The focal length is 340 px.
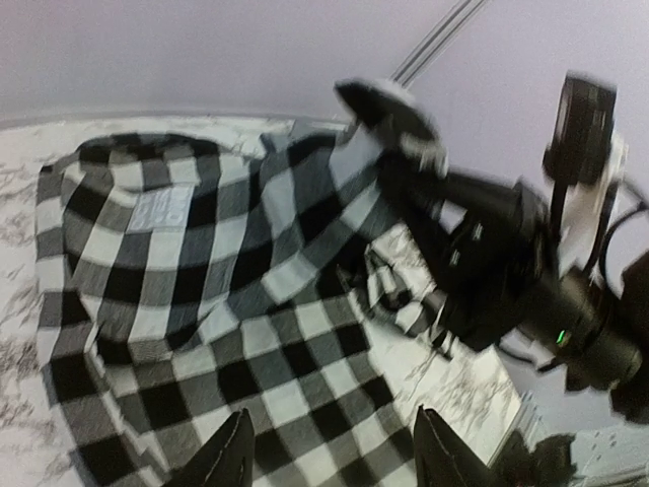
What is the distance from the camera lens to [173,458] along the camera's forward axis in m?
0.241

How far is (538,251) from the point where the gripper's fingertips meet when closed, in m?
0.129

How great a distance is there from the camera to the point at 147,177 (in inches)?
14.25

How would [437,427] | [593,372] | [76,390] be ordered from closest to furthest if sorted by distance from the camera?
[437,427] → [593,372] → [76,390]

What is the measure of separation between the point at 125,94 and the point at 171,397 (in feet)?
1.350

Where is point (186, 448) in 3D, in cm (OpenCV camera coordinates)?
(-12.9, 17.7, 25.2)

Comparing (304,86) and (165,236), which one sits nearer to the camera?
(165,236)

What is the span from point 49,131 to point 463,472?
515 mm

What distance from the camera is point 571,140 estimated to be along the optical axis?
121 mm

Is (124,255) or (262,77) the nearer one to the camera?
(124,255)

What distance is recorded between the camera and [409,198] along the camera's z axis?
0.192 m

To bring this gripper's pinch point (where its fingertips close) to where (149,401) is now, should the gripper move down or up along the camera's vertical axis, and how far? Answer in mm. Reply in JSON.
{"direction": "down", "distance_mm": 83}

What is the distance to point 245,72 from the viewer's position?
49.3 centimetres

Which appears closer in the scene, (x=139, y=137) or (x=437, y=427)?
(x=437, y=427)

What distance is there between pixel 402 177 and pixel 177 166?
0.325m

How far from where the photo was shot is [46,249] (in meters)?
0.253

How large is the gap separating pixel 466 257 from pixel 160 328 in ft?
0.852

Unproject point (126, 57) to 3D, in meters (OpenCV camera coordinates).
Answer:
(-0.272, -0.256, 0.349)

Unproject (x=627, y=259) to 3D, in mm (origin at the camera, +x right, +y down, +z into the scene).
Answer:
(504, 15, 431)

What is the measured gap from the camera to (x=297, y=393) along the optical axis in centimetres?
33.9

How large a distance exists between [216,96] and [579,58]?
644 millimetres

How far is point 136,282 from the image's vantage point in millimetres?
283

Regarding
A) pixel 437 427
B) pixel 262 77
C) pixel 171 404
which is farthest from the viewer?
pixel 262 77

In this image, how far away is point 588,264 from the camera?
15.8cm

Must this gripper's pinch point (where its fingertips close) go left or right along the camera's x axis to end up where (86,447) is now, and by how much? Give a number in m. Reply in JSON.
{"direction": "left", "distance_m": 0.184}

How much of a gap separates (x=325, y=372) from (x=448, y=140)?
1.733ft

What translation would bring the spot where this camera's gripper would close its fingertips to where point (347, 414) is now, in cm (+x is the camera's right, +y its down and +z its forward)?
(1.7, 13.1, 26.1)
